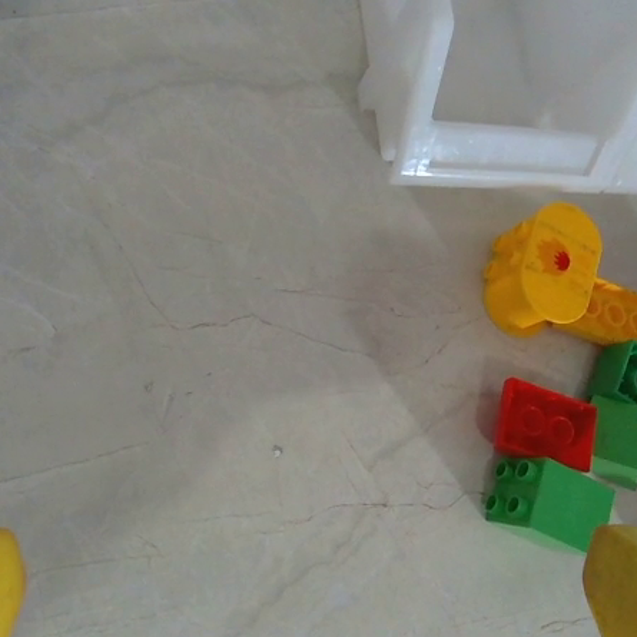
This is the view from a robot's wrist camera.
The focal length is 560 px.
A hand reaching in from which edge of the photo is more likely to knock the green brick at x=626, y=425, left or right? right
Relative to the gripper, which way, left or right in the camera view, is the green lego at x=550, y=501's sideways misalignment? right
